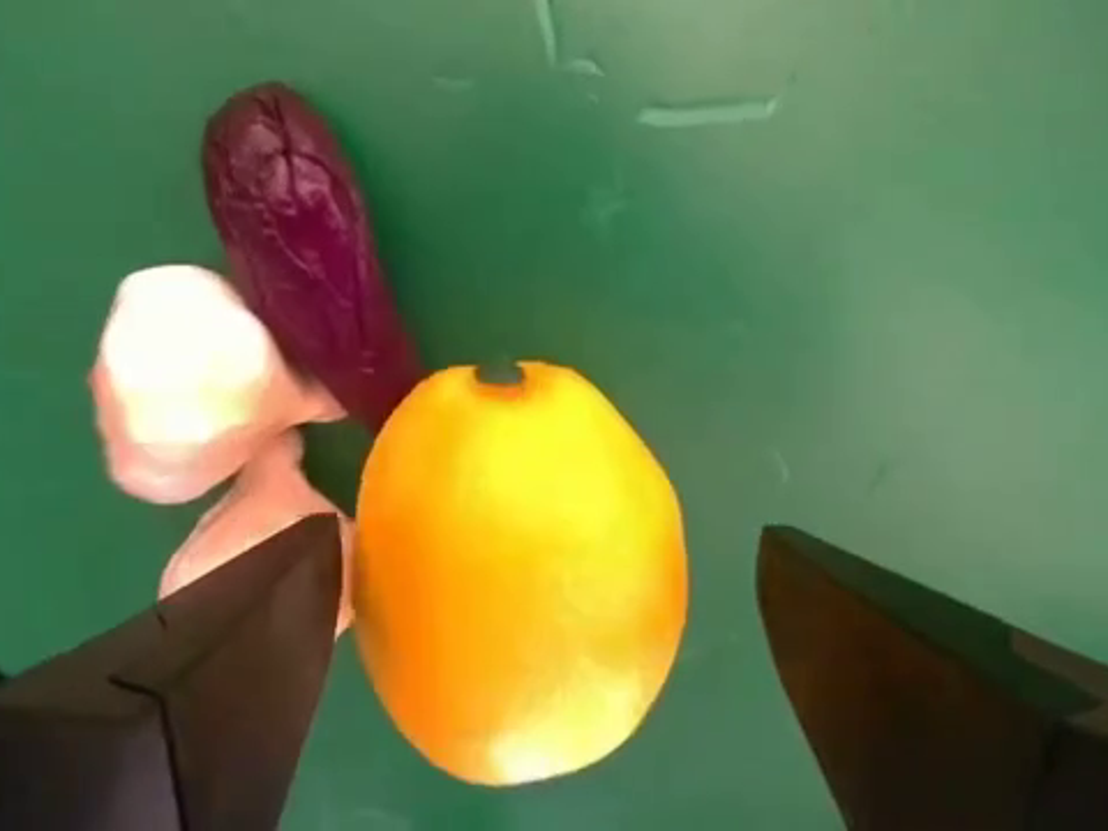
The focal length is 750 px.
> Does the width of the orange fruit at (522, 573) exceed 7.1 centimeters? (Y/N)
N
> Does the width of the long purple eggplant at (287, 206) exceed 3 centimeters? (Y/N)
N
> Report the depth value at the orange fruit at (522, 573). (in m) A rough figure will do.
0.08 meters
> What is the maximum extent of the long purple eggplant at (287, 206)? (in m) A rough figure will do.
0.05 meters
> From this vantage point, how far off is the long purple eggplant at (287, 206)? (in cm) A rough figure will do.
10 centimeters
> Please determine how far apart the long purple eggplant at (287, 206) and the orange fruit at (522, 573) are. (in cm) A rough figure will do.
6 centimeters
